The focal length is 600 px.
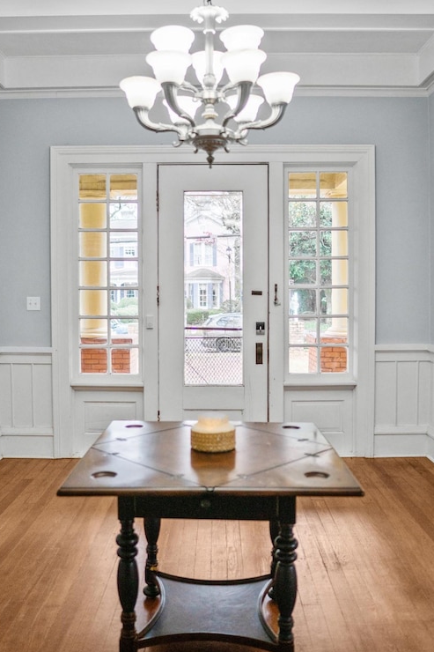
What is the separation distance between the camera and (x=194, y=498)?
1.91 metres

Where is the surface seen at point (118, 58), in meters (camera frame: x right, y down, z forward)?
(-0.72, -1.94, 4.39)

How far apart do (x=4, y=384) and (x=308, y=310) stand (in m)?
2.44

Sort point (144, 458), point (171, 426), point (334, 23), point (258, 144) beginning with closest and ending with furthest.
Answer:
1. point (144, 458)
2. point (171, 426)
3. point (334, 23)
4. point (258, 144)

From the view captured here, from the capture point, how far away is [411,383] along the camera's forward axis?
15.3 feet

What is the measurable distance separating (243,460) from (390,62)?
140 inches

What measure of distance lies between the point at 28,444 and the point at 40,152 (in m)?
2.25

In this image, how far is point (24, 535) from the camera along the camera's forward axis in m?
3.21

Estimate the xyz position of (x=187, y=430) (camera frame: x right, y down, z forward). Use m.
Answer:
(-0.13, 0.44, 2.56)

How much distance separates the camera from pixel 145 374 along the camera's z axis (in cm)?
463

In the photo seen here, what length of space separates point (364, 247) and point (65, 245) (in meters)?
2.28

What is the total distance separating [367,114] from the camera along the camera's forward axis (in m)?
4.60

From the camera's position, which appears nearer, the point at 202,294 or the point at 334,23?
the point at 334,23

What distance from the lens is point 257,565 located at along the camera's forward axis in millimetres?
2835

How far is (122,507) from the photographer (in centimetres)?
196

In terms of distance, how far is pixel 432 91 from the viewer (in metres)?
4.48

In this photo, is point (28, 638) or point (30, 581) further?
point (30, 581)

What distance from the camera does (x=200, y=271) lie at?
15.2 feet

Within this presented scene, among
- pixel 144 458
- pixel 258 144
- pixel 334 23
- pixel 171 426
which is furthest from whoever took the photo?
pixel 258 144

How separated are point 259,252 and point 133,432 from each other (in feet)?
7.96

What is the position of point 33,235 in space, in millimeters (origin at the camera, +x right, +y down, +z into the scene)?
(-1410, -691, 4603)

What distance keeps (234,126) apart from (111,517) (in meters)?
3.01

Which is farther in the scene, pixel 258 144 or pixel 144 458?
pixel 258 144
